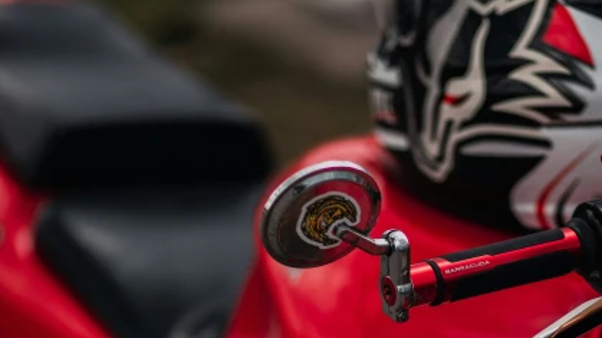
Prompt: Which is nearer to us in this shot, the black motorcycle seat at column 157, row 271 or the black handlebar grip at column 506, row 265?
[A] the black handlebar grip [B] the black motorcycle seat
Response: [A] the black handlebar grip

Prompt: Estimate how far from the lens the point at column 428, row 124 is.
[A] 3.0 m [B] 2.0 m [C] 1.3 m
Response: [B] 2.0 m

Prompt: How far from the black handlebar grip at column 506, row 265 is the black motorcycle seat at column 157, row 271?
[A] 0.6 m [B] 1.1 m
Response: [B] 1.1 m

Prompt: how far the point at column 105, row 318 from the point at column 513, row 108
[A] 1.2 m [B] 1.7 m [C] 0.8 m [D] 2.4 m
Response: [C] 0.8 m

Prompt: ok so the point at column 513, row 108 and the point at column 105, row 318, which one is further away from the camera in this shot
[A] the point at column 105, row 318 [B] the point at column 513, row 108
Response: [A] the point at column 105, row 318

Prompt: How far does the camera sit from the point at column 448, row 118?
[A] 2.0 m [B] 1.0 m
Response: [A] 2.0 m

